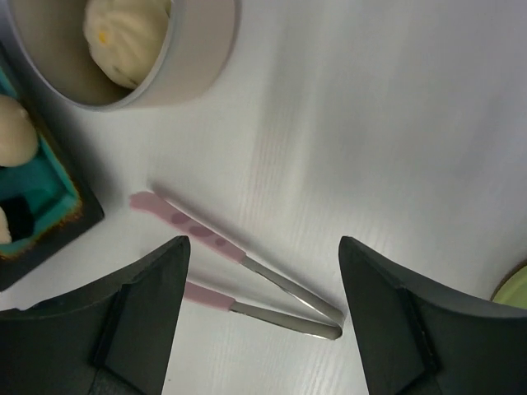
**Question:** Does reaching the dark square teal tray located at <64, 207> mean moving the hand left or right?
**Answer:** left

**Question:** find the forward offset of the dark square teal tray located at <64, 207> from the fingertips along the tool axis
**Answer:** approximately 9.8 cm

